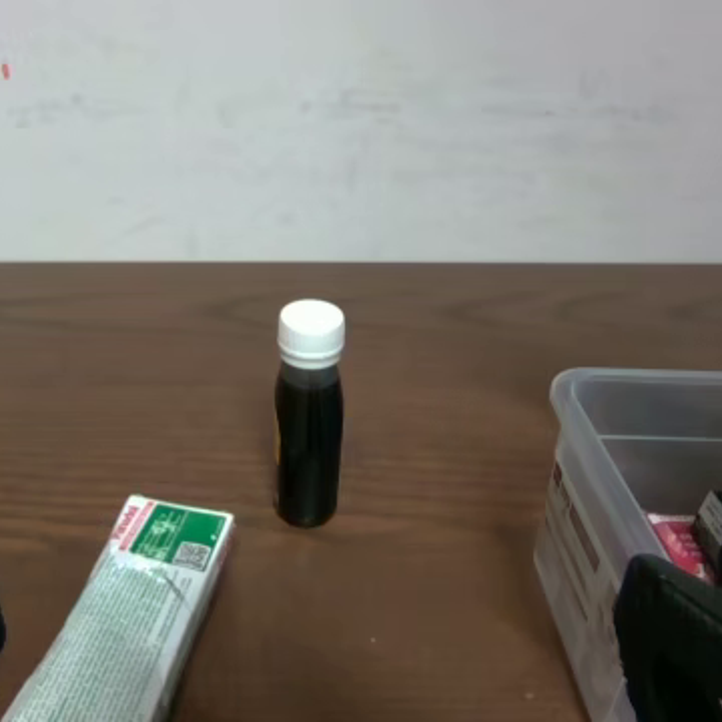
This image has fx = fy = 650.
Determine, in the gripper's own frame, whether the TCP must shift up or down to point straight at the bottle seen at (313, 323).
Down.
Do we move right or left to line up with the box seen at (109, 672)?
Left.
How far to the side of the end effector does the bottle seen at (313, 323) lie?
Right by 0.007m.
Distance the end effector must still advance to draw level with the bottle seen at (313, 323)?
0.194m.
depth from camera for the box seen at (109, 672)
0.231m.
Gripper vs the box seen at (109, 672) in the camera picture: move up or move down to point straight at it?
Down.
